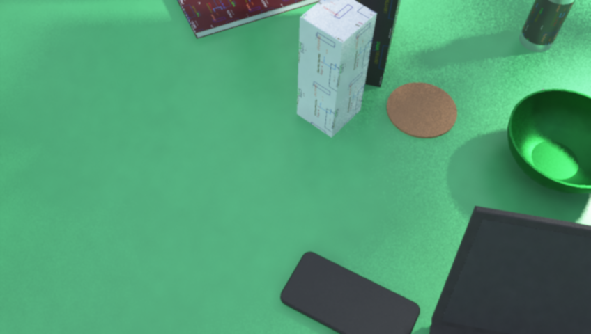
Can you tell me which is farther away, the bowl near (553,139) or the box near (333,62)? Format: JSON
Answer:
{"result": "bowl"}
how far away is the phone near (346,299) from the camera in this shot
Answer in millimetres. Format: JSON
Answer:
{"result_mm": 715}
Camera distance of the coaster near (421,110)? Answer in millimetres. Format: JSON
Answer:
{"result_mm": 883}
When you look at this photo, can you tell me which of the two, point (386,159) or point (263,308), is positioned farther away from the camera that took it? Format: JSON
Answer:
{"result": "point (386,159)"}
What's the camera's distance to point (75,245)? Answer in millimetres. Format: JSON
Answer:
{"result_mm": 757}
